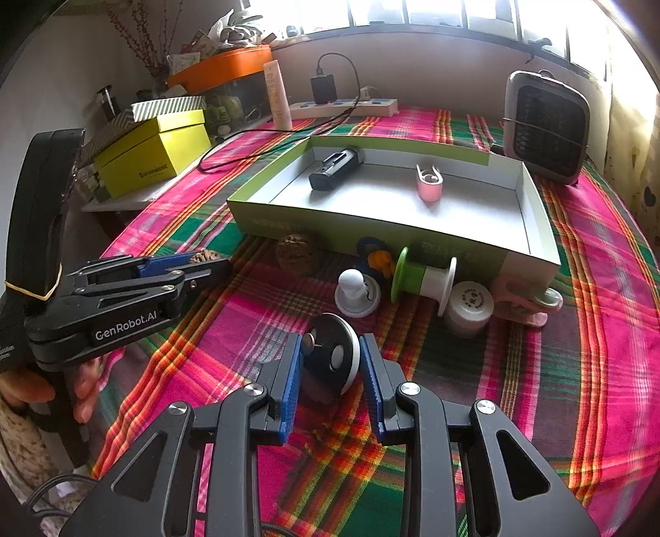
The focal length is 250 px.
farther from camera (the cardboard tray at column 532, row 215 vs the black disc at column 330, row 357) = cardboard tray
the spot at pixel column 313, row 156 z distance from camera (centimetres) = 28.3
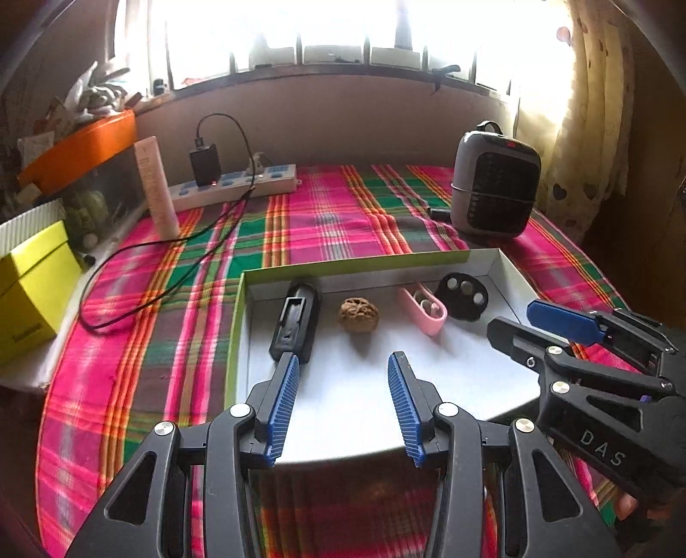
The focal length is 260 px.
farther from camera (the black round disc at column 463, row 295 vs the pale tube at column 157, row 189) = pale tube
the pink clip at column 422, row 309 z distance from camera (centimetres) = 19.6
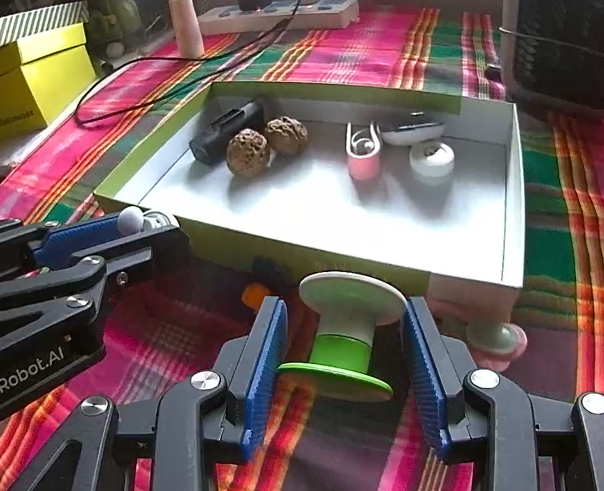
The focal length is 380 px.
farther from camera (the white-and-green spool at column 346, row 335 vs the spot at pixel column 393, row 13) = spot at pixel column 393, row 13
the spot at pixel column 453, row 324 z distance from camera (centimetres) = 14.9
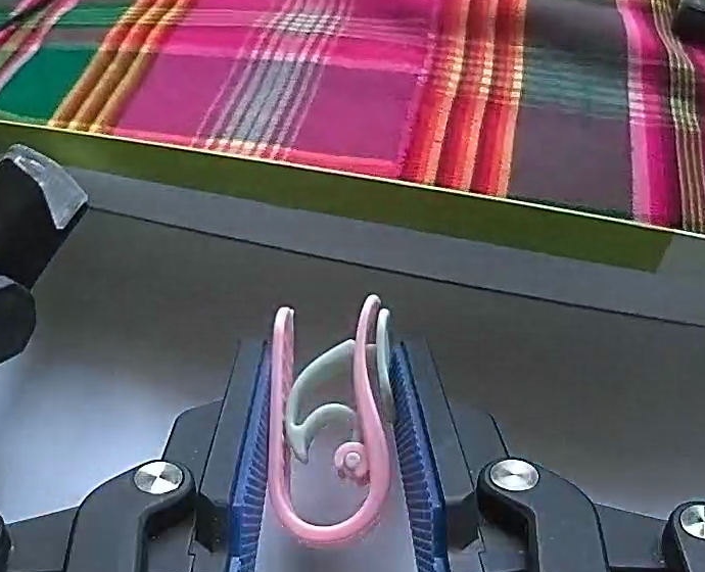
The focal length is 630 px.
farther from camera (the spot at pixel column 243, row 244 vs the spot at pixel column 646, row 324) = spot at pixel column 243, row 244
the spot at pixel column 337, row 423 z distance from camera (centimetres) = 11.7
